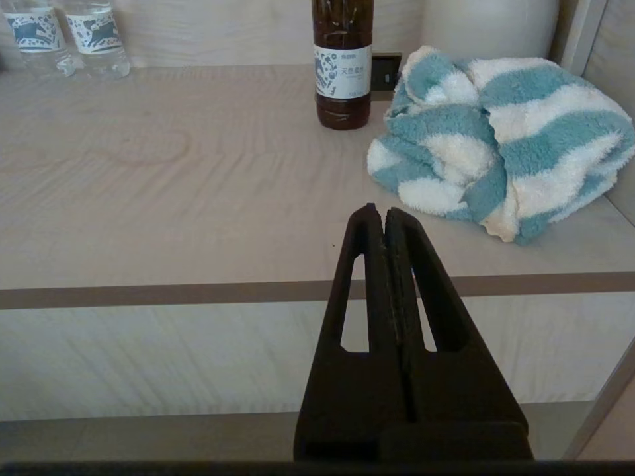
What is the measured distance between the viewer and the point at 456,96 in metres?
0.334

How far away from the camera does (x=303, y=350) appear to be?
13.26 inches

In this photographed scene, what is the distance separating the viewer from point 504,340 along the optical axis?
31.4 centimetres

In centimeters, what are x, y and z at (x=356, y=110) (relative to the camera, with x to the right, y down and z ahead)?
(4.4, -14.4, 47.6)

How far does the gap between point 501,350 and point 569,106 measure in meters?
0.190

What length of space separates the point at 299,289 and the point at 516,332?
0.166 m

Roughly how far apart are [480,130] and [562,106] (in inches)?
2.33

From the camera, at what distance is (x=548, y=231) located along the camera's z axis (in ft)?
1.011

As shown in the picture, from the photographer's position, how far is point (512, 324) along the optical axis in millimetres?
302

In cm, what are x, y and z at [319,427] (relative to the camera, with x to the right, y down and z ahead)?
(0.0, 2.9, 6.6)

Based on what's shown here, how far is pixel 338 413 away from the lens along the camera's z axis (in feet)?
0.222

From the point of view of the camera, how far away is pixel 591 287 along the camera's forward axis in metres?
0.279

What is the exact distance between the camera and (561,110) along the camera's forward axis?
0.292m

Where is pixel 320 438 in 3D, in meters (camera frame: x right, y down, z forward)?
(0.001, 0.030, 0.064)

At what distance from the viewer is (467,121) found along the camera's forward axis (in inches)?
12.50
